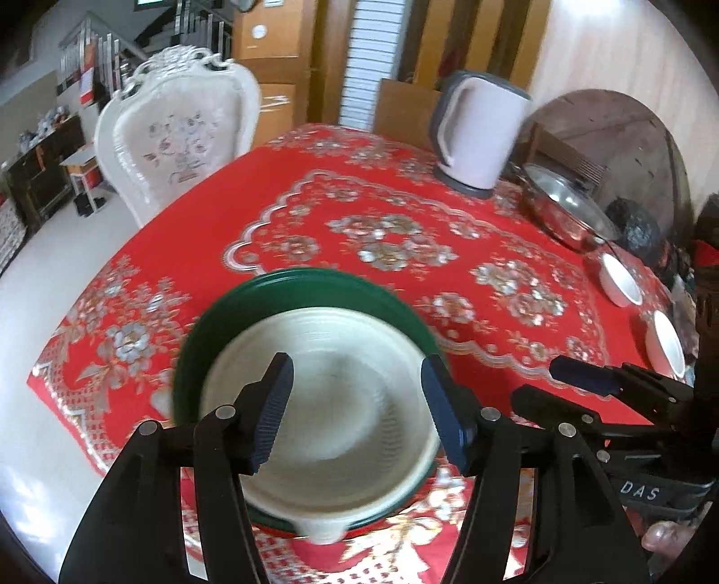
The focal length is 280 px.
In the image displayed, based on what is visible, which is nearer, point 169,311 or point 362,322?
point 362,322

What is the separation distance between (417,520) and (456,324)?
7.94 inches

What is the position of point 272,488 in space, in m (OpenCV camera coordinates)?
(-0.045, 0.105, 0.119)

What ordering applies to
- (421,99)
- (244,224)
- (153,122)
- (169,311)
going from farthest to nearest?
(421,99), (153,122), (244,224), (169,311)

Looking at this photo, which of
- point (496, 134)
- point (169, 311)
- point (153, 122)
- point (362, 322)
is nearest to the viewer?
point (362, 322)

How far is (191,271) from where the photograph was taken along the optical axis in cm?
28.2

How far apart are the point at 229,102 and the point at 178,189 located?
0.287 meters

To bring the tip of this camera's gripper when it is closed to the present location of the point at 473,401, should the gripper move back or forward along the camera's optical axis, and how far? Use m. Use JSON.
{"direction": "back", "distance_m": 0.049}

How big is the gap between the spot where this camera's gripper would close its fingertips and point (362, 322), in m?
0.065

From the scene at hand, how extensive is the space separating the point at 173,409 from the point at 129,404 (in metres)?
0.117

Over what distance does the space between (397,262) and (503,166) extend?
1.199ft

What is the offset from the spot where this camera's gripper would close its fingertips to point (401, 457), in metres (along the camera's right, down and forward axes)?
(0.027, 0.061, 0.012)

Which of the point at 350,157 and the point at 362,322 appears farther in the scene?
the point at 350,157

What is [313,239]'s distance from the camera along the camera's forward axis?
13.44 inches

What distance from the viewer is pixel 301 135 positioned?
57.9 cm

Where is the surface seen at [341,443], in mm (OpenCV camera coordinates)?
(-10, 99, 166)

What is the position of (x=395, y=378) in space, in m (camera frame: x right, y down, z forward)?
(0.026, 0.056, 0.179)

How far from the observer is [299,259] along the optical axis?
1.035 feet

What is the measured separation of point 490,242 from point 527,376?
0.227m

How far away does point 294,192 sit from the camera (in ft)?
1.333

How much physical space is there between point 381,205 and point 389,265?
134mm

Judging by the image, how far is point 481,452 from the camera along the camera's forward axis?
6.4 centimetres

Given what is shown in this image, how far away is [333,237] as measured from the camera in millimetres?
348

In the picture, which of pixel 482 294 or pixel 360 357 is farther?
pixel 482 294

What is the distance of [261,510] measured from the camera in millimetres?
101

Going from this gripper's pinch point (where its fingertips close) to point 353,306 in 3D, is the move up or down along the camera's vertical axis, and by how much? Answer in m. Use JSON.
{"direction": "up", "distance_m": 0.027}

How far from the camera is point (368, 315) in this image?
197 mm
